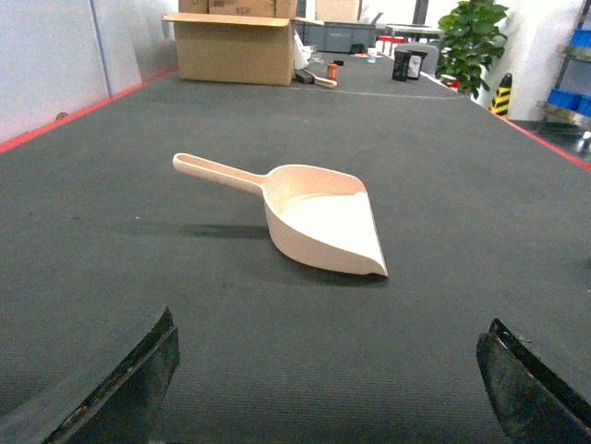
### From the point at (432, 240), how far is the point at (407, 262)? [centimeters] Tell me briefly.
From the point at (432, 240) to the point at (407, 262) it is 7.5 cm.

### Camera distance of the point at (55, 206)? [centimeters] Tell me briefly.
The camera is separated from the point at (55, 206) by 57.0 cm.

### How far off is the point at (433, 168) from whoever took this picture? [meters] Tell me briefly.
The camera is separated from the point at (433, 168) by 0.809 m.

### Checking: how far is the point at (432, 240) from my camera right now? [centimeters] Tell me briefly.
The point at (432, 240) appears at a camera distance of 54.0 cm.

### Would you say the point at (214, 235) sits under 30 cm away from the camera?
No

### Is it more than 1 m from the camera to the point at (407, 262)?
No

